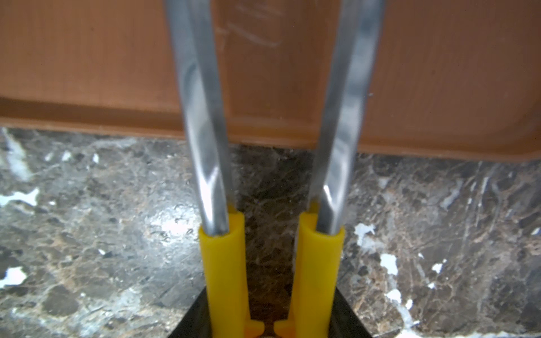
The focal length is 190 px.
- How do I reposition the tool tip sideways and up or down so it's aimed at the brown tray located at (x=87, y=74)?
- 6.9 cm to the left, 8.7 cm up.
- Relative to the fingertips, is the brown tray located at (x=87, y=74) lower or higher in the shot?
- Higher.
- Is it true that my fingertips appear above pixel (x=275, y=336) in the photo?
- Yes.
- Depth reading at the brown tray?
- 7.2 cm.
